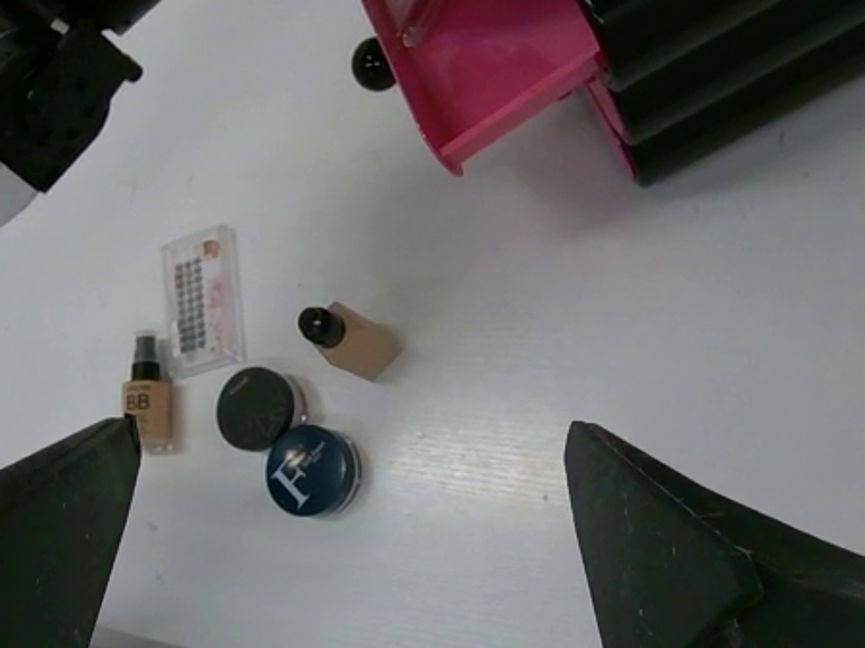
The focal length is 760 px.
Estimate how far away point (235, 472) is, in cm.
57.3
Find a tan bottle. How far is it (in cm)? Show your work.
Location: (348, 339)
Endpoints: (334, 363), (360, 316)
Apparent size = √((360 - 334)² + (363 - 316)²) = 54 px
Physical size ≈ 3.5 cm
Depth = focal length · physical size / apparent size = 760 · 3.5 / 54 = 49.3 cm
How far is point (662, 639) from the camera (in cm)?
9.8
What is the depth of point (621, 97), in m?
0.391
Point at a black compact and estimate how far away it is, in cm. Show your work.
Location: (258, 400)
Endpoints: (224, 435), (291, 381)
Apparent size = √((291 - 224)² + (435 - 381)²) = 86 px
Physical size ≈ 6.5 cm
Depth = focal length · physical size / apparent size = 760 · 6.5 / 86 = 57.4 cm
